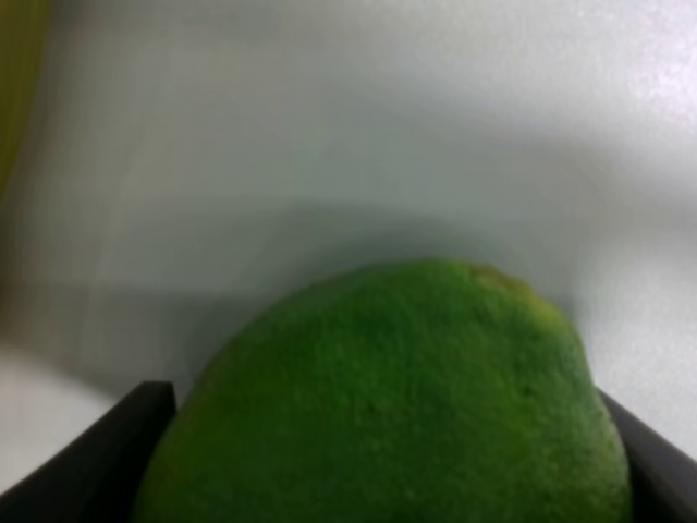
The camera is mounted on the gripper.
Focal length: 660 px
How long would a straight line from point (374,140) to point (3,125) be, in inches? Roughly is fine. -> 2 in
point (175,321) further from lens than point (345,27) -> Yep
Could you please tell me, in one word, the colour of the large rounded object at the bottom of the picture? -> Green
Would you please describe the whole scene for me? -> A rounded green object, possibly a fruit or vegetable, sits at the bottom of the view between the dark fingers of a gripper. Behind it is a pale, greyish surface with soft shadows and a brighter patch at the top right. Part of a yellowish-green object shows at the upper left edge, and the picture is rather blurry.
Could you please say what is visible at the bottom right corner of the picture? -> A dark gripper finger
